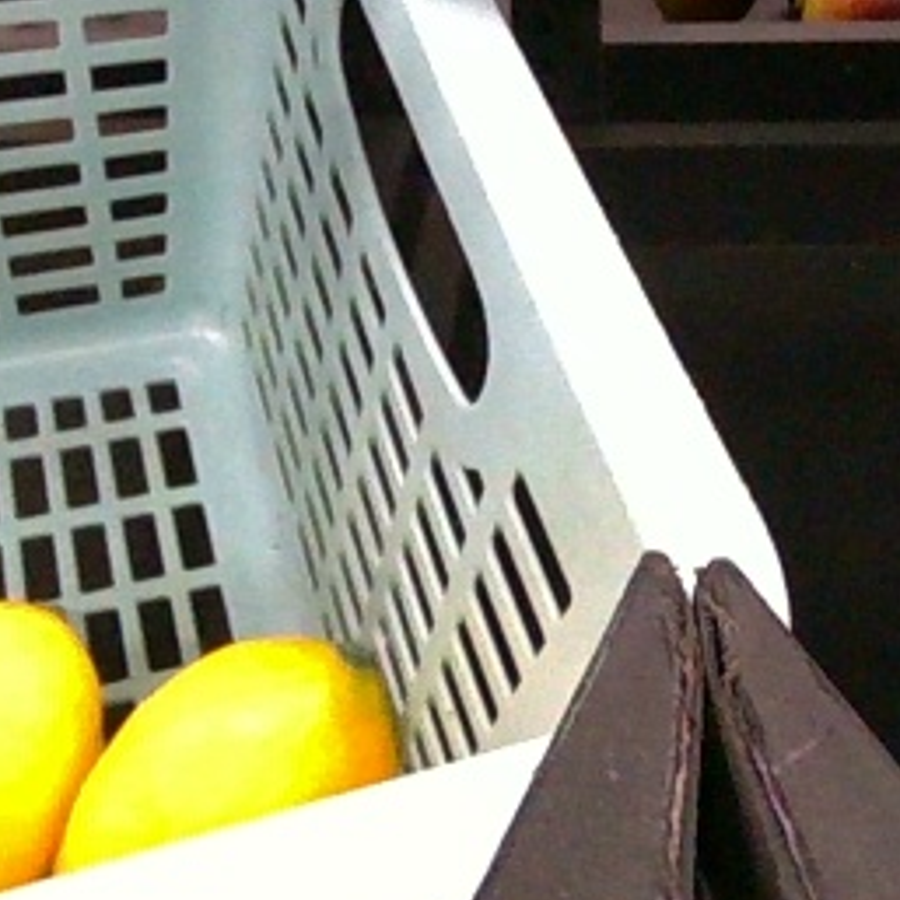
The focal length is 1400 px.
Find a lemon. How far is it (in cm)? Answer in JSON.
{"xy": [271, 723], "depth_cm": 28.2}
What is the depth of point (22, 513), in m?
0.387
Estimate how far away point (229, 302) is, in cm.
41.9
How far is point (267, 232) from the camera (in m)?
0.370
